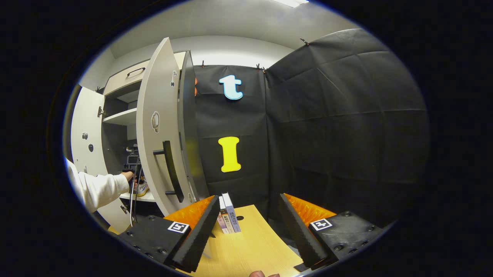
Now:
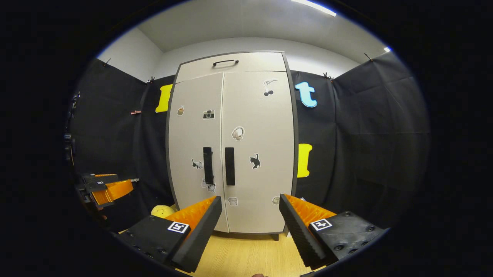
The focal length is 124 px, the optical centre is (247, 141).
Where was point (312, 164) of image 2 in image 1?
[242, 157]
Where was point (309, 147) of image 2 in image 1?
[236, 139]
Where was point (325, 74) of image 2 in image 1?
[257, 66]
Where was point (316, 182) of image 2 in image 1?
[250, 175]
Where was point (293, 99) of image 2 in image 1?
[181, 95]
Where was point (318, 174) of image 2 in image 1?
[252, 167]
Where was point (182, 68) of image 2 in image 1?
[109, 81]
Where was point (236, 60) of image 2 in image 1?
[143, 68]
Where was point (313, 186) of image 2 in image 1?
[248, 179]
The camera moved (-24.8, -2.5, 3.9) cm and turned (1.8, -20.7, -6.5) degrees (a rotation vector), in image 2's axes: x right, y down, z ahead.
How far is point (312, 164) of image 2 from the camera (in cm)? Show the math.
Same point in image 1: (242, 157)
Lens distortion: too large to triangulate
Estimated depth ≈ 95.4 cm
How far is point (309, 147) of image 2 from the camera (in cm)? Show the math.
Same point in image 1: (236, 139)
Lens distortion: too large to triangulate
Estimated depth ≈ 95.7 cm
